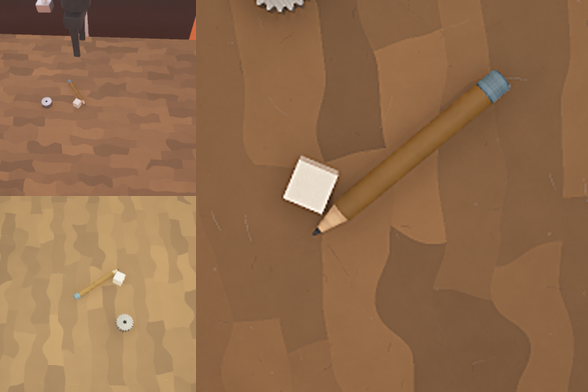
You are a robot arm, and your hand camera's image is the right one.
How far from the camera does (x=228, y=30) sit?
1.248 ft

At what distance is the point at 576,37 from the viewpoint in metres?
0.394

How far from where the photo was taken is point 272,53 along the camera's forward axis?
38.4 centimetres

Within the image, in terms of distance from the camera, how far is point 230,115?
0.387m

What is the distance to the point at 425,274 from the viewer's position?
40.8 centimetres

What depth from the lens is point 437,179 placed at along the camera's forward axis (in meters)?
0.400
